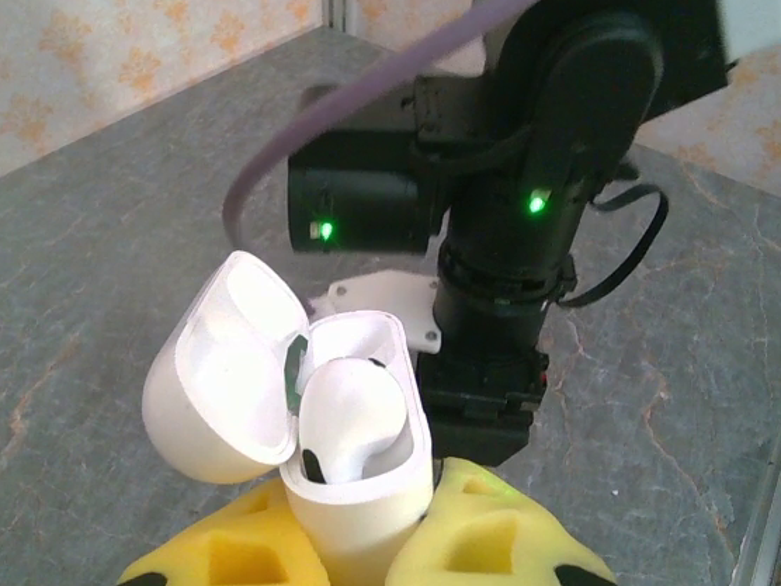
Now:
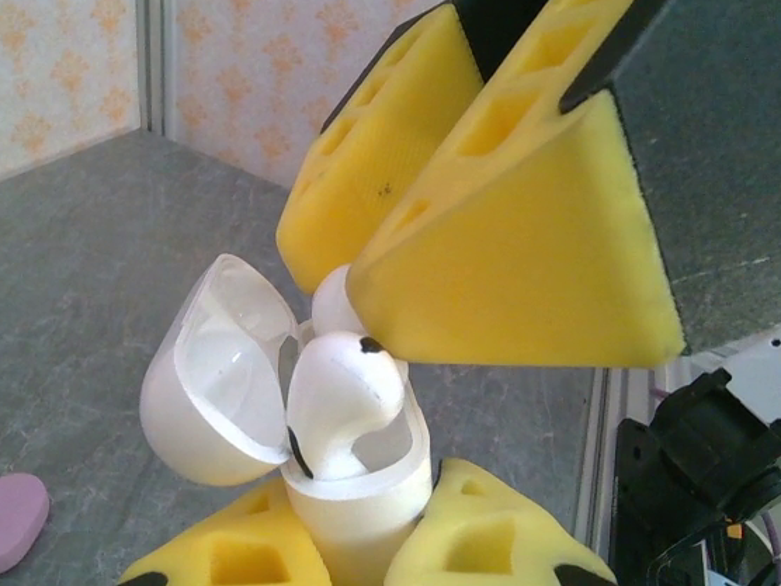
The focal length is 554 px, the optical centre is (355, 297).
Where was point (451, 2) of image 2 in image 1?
moved
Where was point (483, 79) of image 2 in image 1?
out of view
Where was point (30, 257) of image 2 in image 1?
[230, 146]
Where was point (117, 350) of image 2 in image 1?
hidden
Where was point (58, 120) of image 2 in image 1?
[250, 19]
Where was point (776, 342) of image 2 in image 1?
out of view
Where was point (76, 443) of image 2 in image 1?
hidden
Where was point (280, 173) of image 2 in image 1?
[460, 64]
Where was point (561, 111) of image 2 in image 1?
moved
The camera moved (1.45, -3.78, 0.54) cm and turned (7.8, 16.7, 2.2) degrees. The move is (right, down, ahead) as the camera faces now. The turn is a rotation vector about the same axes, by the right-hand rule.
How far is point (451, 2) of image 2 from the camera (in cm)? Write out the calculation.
Match in image 1: it moved, so can't triangulate
Estimated depth ≈ 11.2 cm
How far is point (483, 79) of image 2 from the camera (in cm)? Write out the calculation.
Match in image 1: out of view, so can't triangulate
Estimated depth ≈ 11.7 cm
